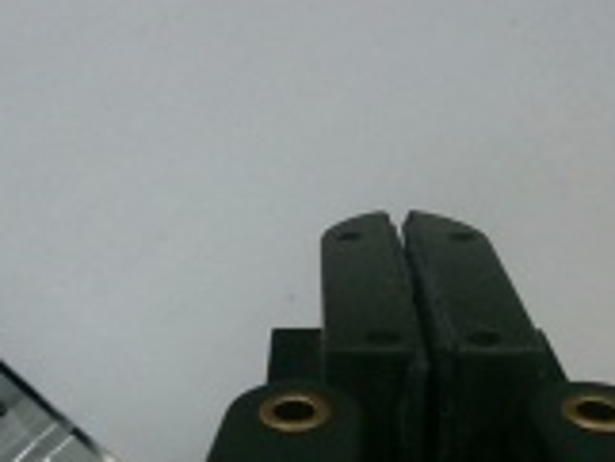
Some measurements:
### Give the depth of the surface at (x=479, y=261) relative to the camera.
About 10.3 centimetres.

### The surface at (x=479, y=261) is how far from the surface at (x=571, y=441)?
Around 3.5 centimetres.

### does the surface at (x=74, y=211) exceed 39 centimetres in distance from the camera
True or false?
false

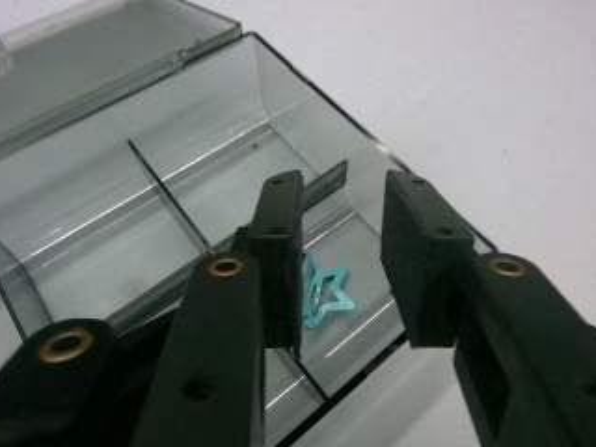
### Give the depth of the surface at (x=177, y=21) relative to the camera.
About 23.4 centimetres.

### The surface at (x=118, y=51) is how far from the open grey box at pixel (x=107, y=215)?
Around 10.6 centimetres.

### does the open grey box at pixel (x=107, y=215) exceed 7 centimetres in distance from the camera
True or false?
true

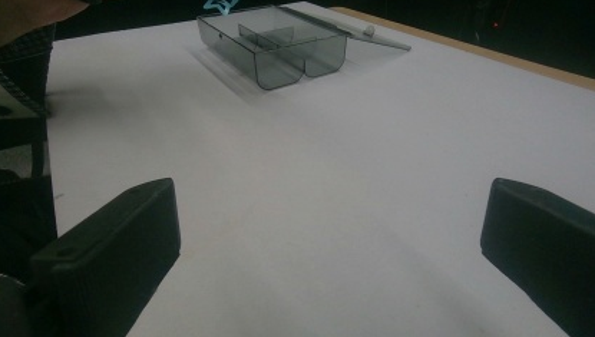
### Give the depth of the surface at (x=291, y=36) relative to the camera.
About 45.5 centimetres.

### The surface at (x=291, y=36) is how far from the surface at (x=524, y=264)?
Around 44.2 centimetres.

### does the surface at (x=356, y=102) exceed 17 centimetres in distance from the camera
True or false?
true

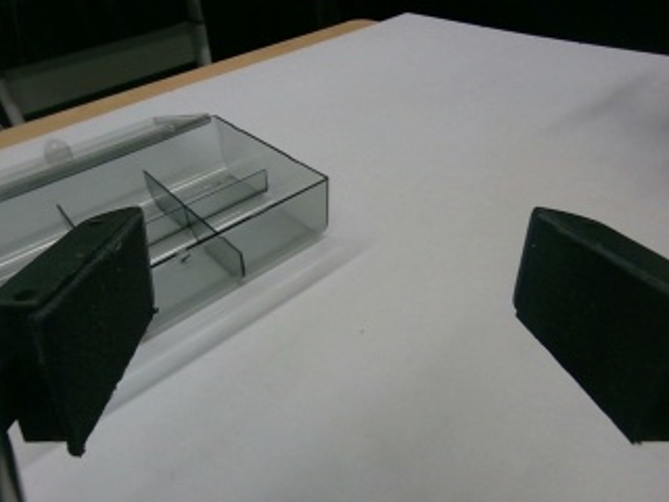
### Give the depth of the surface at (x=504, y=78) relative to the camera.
About 48.3 centimetres.

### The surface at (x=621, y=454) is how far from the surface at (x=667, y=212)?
Around 18.4 centimetres.

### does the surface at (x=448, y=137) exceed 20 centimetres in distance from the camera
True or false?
true

